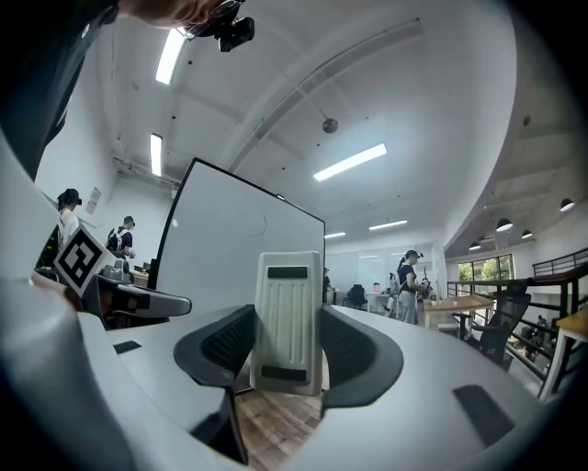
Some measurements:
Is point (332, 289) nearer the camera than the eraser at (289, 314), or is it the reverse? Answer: eraser at (289, 314)
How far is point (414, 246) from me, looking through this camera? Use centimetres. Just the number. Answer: 397
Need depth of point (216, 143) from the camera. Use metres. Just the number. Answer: 2.20
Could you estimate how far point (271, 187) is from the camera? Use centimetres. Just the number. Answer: 392
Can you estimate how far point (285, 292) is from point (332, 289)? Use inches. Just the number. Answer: 226
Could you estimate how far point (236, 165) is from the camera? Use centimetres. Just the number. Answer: 276
